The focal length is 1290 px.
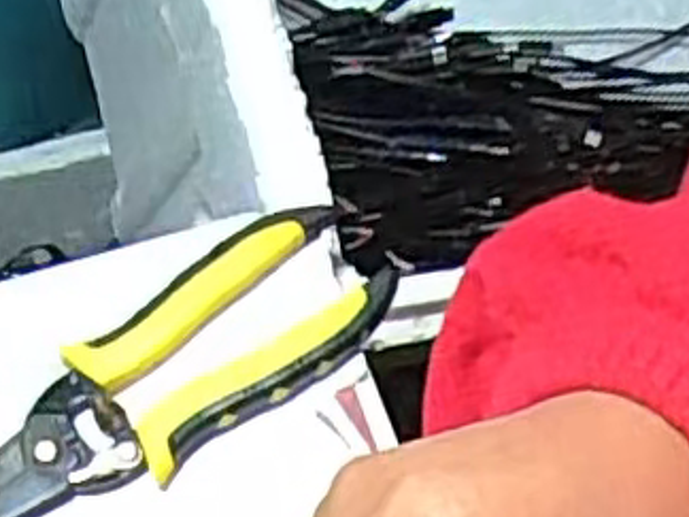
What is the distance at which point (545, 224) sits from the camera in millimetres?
326

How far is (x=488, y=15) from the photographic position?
2.433 ft

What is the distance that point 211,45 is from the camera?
0.494 metres

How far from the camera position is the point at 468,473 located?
0.825 ft

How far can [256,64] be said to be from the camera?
47.4cm

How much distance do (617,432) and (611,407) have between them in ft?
0.033

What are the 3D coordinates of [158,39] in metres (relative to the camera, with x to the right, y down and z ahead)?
(-0.080, -0.094, 0.553)

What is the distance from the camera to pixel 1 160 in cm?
81.0

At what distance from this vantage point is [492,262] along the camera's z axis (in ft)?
1.112

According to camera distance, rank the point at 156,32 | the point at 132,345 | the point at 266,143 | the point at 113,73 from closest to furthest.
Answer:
the point at 132,345, the point at 266,143, the point at 156,32, the point at 113,73

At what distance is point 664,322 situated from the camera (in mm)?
294

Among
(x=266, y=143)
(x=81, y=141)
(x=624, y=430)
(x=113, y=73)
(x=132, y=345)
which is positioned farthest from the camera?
(x=81, y=141)

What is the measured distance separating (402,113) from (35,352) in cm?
24.2

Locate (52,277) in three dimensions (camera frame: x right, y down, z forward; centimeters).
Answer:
(-10.2, 0.7, 44.3)

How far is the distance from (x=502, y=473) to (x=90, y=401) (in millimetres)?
190

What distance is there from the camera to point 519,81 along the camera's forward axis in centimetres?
63.7

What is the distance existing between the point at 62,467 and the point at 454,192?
0.846ft

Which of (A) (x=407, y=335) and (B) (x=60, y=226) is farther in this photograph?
(B) (x=60, y=226)

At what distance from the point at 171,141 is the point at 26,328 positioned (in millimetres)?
145

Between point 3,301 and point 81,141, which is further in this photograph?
point 81,141

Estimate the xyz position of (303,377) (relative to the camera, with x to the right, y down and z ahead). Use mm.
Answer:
(-13, 38, 411)

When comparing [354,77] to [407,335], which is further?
[354,77]

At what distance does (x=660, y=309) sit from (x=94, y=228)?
2.040 ft
